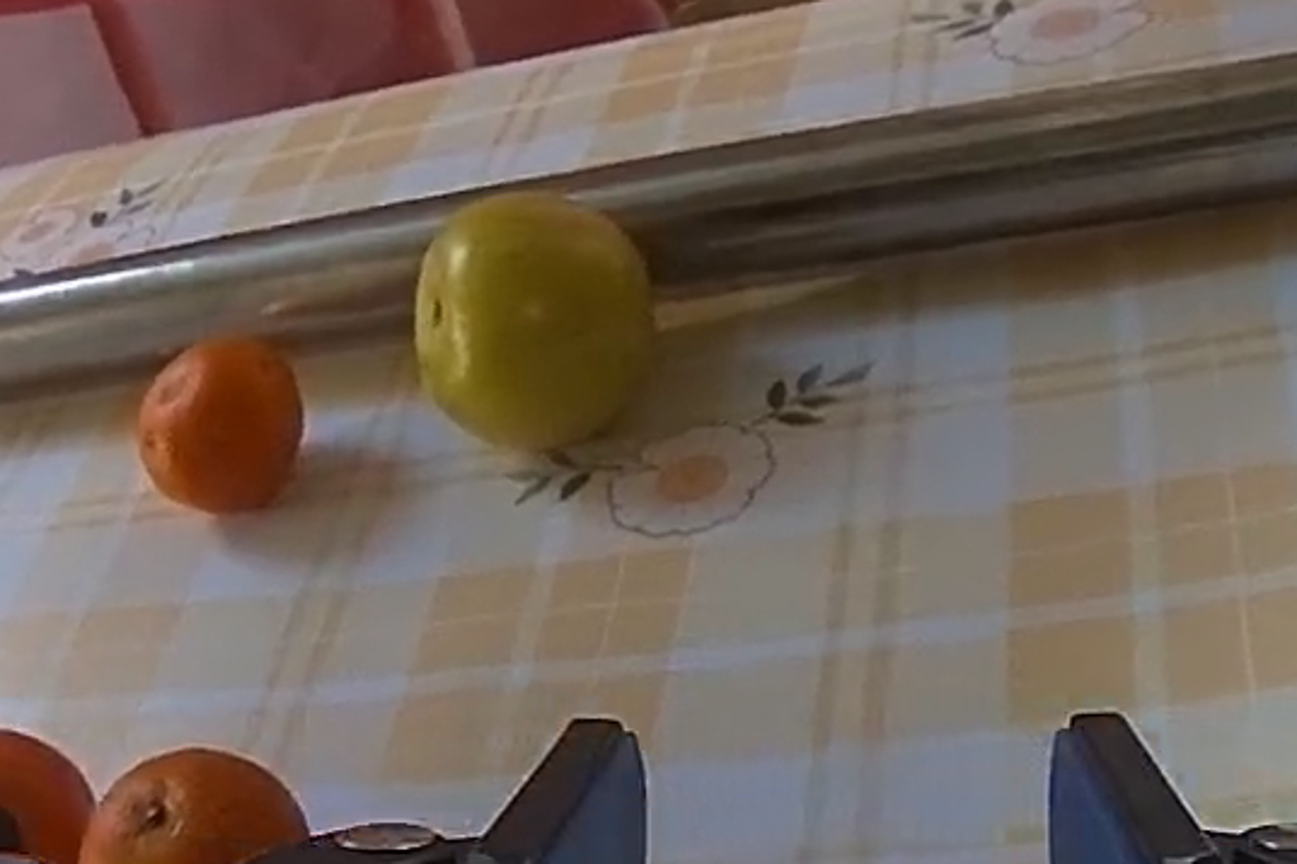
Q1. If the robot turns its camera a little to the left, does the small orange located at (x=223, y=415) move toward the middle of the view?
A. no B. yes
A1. B. yes

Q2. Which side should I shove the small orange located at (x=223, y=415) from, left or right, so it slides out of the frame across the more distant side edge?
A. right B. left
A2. B. left

